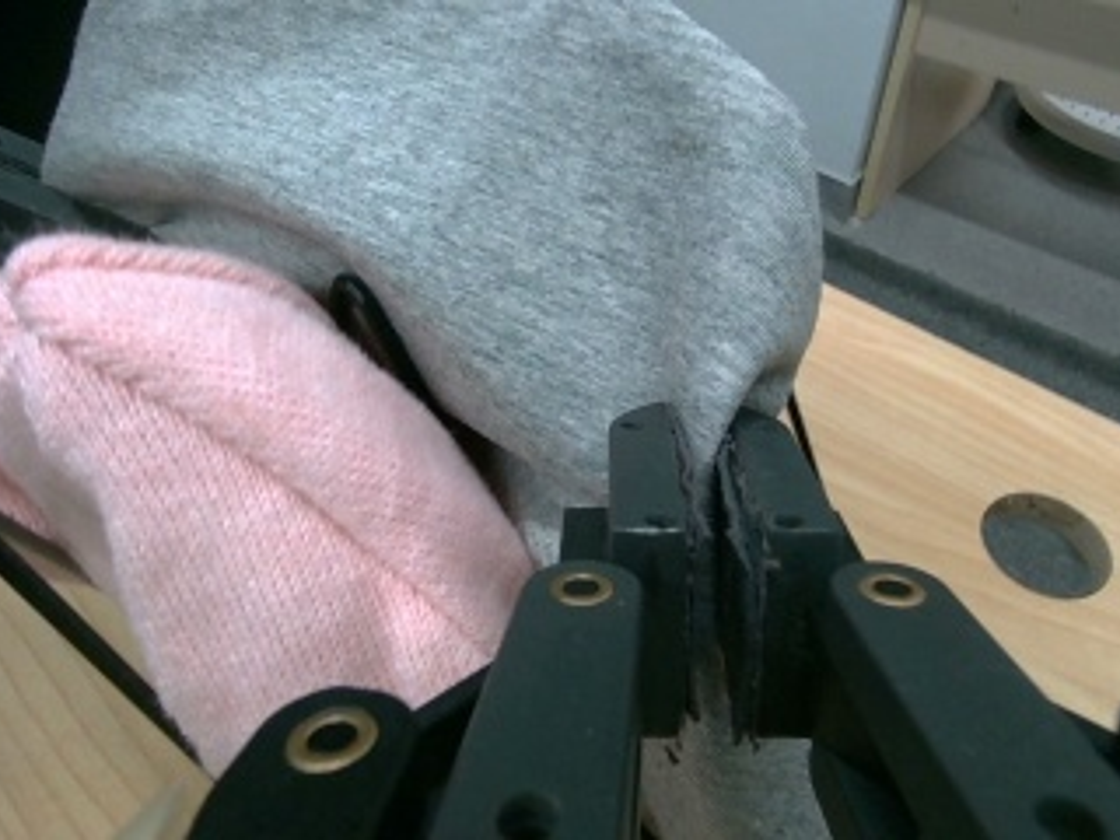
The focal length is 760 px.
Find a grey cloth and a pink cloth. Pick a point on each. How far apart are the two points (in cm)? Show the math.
Grey cloth: pixel (530, 159), depth ≈ 12.6 cm
Pink cloth: pixel (260, 498), depth ≈ 10.4 cm
Offset across the image ≈ 6.4 cm
Depth offset = 12.6 − 10.4 = 2.2 cm
Straight-line distance = √(offset across the image² + depth offset²) = √(6.4² + 2.2²) = 6.8 cm
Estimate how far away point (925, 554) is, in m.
0.30
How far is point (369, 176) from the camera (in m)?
0.14
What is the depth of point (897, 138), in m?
1.37
